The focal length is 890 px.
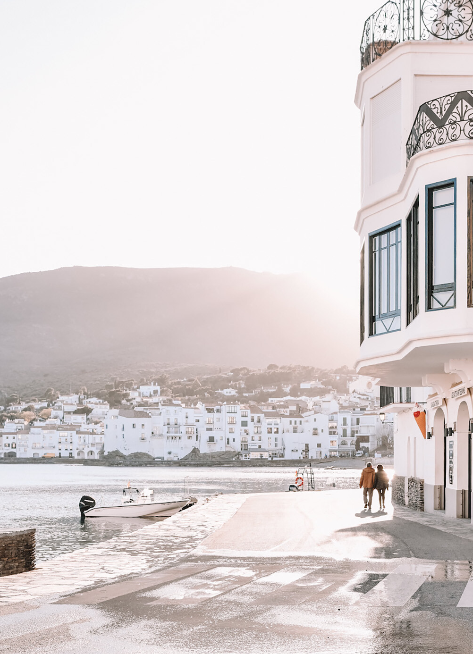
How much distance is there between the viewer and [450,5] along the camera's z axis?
2551 cm

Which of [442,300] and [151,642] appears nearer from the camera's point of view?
[151,642]

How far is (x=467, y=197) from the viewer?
18.7 meters

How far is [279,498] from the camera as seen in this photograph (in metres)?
36.1

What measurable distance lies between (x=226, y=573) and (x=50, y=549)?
82.8 ft

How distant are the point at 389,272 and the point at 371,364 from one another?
2563mm

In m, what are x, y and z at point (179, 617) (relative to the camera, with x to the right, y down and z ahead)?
(-0.59, 2.97, 9.10)

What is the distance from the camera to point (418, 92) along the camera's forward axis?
2195cm

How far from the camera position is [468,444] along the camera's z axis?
24.2 m

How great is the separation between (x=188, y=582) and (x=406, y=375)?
587 inches

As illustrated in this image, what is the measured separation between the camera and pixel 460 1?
2392 centimetres

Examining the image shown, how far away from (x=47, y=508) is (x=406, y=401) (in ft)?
136

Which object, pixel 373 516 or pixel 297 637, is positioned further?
pixel 373 516

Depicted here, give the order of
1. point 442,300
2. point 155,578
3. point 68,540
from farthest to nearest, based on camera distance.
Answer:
point 68,540 → point 442,300 → point 155,578

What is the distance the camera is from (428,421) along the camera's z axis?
31368 millimetres

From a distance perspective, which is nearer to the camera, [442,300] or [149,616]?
[149,616]

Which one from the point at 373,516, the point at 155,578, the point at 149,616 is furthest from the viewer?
the point at 373,516

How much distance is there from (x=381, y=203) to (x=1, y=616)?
16246 mm

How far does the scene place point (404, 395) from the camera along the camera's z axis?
117 ft

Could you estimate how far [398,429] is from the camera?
4044 centimetres

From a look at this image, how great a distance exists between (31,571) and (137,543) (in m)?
4.10

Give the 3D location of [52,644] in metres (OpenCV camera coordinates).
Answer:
(-1.60, 2.76, 7.75)

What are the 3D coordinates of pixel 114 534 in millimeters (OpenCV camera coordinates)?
(-5850, 9992, 42900)
